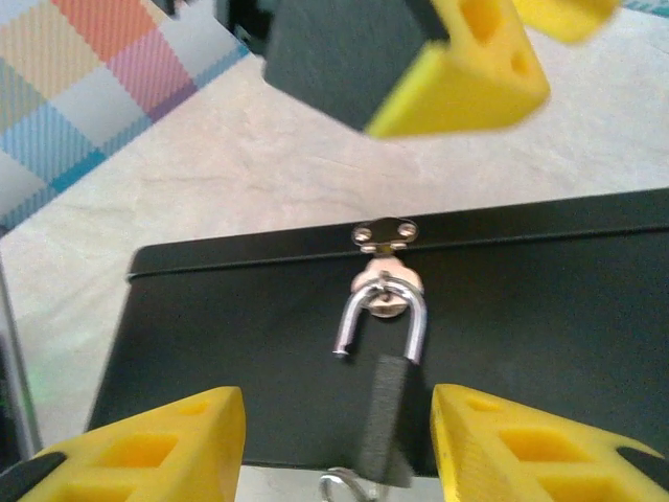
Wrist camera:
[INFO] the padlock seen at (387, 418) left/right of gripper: Right.
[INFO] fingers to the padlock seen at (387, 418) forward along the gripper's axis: 0.7 centimeters.
